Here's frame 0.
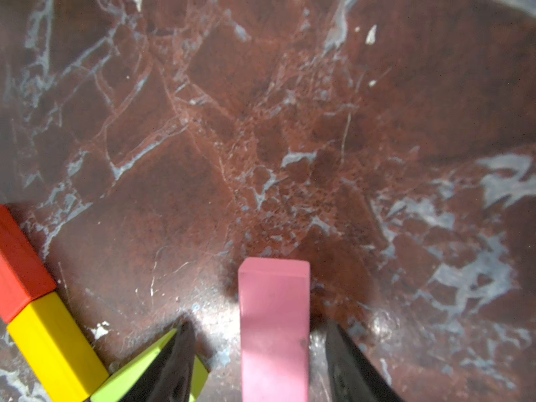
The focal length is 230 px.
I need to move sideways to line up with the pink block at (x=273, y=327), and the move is 0.5 centimeters to the right.
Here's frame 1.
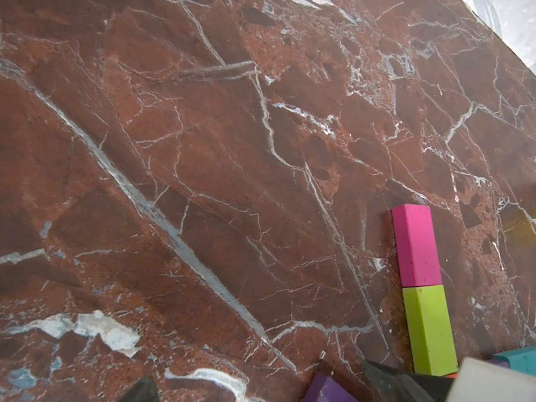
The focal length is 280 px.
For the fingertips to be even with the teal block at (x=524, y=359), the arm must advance 10.7 centimeters.
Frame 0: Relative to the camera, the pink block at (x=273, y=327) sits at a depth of 9.3 centimeters.
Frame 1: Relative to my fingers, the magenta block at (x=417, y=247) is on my right.
